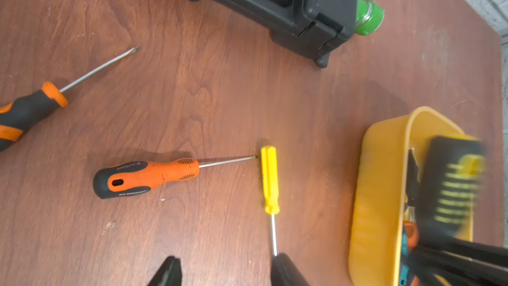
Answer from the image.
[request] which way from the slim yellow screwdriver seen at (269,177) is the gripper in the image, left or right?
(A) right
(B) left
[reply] (B)
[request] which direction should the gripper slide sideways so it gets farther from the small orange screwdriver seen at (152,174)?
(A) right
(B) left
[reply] (A)
